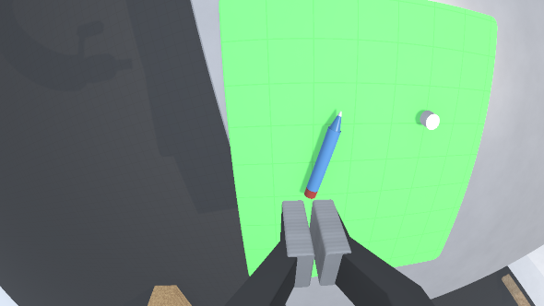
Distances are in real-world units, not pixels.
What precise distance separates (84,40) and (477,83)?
1.282 meters

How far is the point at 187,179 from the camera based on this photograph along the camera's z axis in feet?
3.776

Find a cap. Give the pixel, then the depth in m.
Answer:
(430, 120), 0.253 m

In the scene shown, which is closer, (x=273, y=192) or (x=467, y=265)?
(x=273, y=192)

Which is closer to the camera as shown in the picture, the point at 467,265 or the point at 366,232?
the point at 366,232

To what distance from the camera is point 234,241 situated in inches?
51.64

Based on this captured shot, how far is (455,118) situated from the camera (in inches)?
10.47

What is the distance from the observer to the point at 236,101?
0.862 feet

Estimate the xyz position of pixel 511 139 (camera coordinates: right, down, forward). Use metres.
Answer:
(0.347, -0.019, 0.277)

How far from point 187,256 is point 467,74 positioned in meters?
1.492

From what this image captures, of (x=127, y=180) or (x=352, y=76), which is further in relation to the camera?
(x=127, y=180)

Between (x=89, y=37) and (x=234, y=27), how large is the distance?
1.037 m

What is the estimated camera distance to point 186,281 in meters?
1.478

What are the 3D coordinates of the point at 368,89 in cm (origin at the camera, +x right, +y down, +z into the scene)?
(9.8, -6.5, 25.6)

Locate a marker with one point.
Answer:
(324, 158)

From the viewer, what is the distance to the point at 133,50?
0.904 meters

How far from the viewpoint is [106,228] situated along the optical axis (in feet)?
4.284

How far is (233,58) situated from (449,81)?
237 millimetres

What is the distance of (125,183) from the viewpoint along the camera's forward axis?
1169 millimetres
